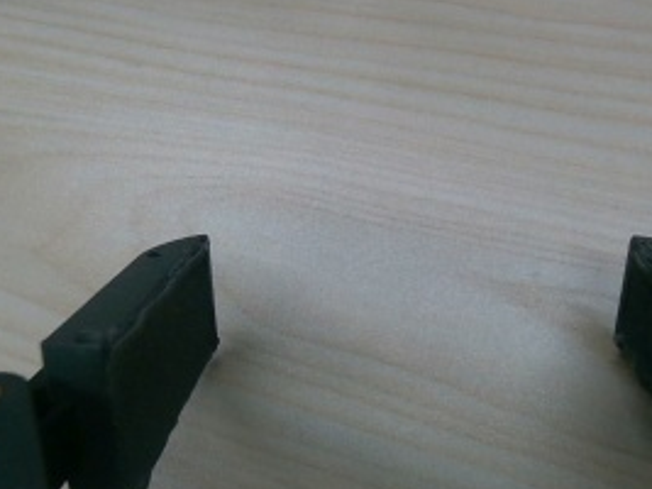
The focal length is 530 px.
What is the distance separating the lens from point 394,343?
0.345ft

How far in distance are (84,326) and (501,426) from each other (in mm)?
72

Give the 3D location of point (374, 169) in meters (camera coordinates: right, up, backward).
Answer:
(0.012, 0.018, -0.125)

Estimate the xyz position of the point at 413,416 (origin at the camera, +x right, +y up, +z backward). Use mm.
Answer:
(16, -32, -98)

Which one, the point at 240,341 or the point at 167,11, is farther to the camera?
the point at 167,11

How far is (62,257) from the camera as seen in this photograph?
12.3 centimetres

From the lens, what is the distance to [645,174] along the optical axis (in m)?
0.116

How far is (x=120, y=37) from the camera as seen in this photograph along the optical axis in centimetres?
15.7

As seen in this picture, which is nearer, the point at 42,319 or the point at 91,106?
the point at 42,319

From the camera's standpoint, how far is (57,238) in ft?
0.413

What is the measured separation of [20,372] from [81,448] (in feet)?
0.190

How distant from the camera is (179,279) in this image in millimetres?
77

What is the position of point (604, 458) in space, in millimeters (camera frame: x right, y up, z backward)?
(49, -38, -91)

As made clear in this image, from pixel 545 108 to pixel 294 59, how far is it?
0.068 m

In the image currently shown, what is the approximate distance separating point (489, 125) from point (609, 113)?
0.030 m

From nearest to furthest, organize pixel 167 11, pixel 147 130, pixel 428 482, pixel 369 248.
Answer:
pixel 428 482, pixel 369 248, pixel 147 130, pixel 167 11

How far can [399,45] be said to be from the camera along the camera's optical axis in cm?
14.4

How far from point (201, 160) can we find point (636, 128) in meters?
0.107

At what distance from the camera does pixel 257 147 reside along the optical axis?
0.434 ft

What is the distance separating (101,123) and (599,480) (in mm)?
138

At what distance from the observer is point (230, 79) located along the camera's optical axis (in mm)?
144

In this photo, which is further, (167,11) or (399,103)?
(167,11)

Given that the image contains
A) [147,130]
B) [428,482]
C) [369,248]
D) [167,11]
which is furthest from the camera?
[167,11]
